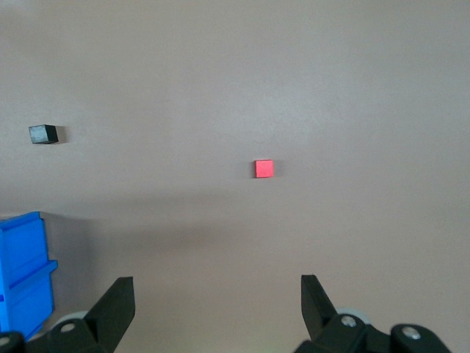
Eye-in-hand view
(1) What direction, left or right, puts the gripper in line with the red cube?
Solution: Right
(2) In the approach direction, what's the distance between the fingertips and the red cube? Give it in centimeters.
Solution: 44.1 centimetres
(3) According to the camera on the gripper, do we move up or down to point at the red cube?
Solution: Up
